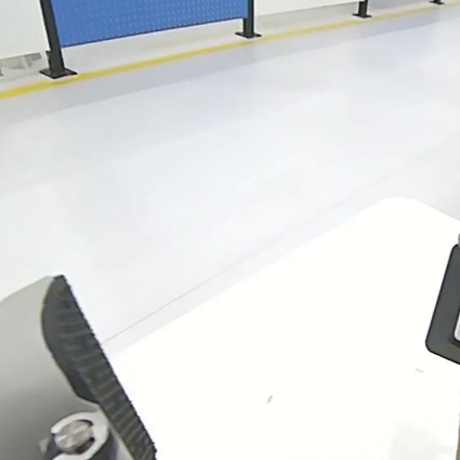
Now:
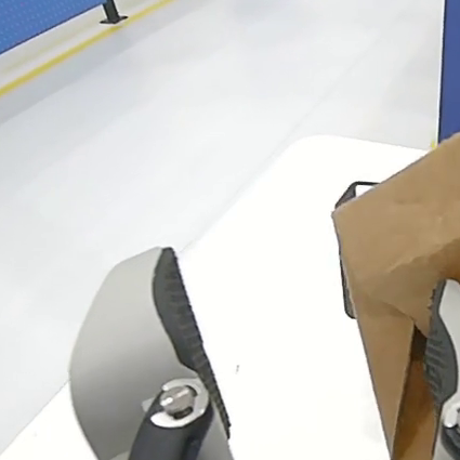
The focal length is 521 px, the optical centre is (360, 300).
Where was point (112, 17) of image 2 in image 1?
[247, 32]
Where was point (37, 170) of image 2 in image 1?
[134, 145]
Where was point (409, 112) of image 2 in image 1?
out of view
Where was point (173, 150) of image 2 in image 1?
[262, 166]
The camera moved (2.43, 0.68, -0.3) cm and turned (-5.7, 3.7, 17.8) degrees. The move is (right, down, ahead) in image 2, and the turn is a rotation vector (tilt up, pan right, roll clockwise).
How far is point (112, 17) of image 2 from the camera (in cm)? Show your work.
Match in image 1: (247, 32)
Lens distortion: too large to triangulate
Depth by eye ~ 329.5 cm
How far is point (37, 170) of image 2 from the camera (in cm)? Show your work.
Match in image 1: (134, 145)
Lens distortion: too large to triangulate
Depth by eye ~ 213.1 cm
